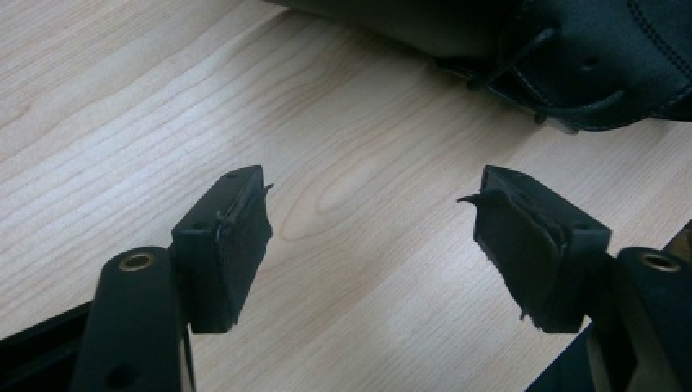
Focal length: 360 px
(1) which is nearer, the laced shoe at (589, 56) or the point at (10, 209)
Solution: The laced shoe at (589, 56).
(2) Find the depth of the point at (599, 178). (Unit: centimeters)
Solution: 18.8 cm.
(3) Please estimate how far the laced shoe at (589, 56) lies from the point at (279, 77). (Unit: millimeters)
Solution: 135 mm.
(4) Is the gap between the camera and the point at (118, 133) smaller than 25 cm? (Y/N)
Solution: Y.
